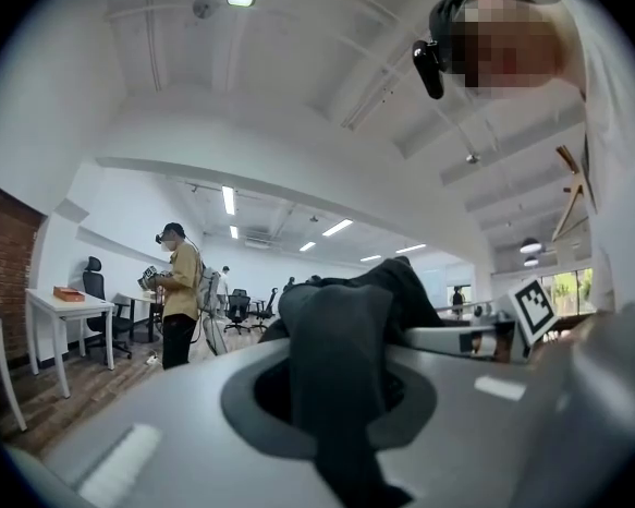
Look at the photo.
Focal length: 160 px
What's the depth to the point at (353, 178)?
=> 1.87 meters
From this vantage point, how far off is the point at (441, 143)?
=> 2.12 meters
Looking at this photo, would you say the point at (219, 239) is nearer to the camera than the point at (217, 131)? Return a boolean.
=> false
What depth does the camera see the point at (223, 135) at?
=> 1.29 meters
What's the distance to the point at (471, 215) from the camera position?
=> 3.73 meters
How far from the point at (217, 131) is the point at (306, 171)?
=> 1.01 meters
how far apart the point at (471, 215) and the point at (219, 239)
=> 8.13 meters
